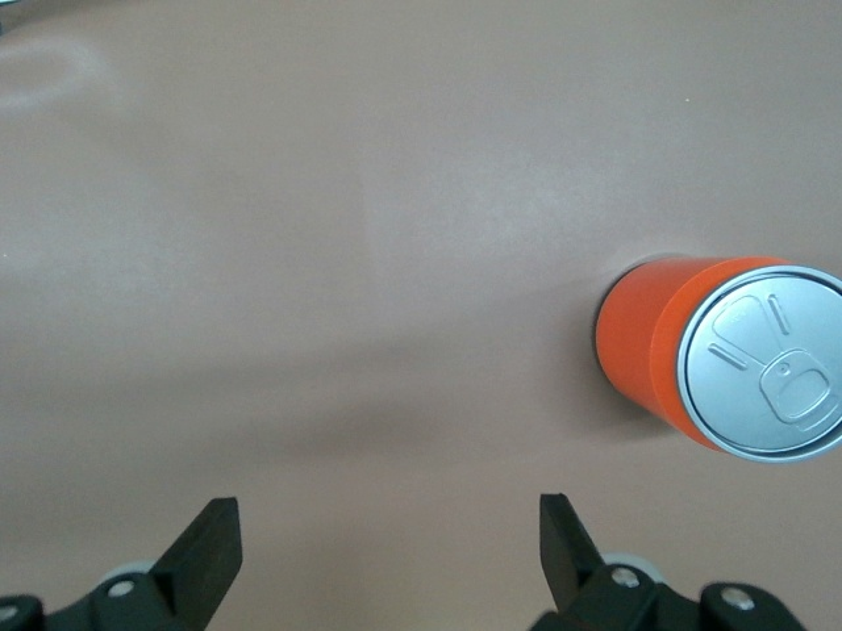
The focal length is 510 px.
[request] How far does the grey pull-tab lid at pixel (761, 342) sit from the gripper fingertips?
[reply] 392 mm
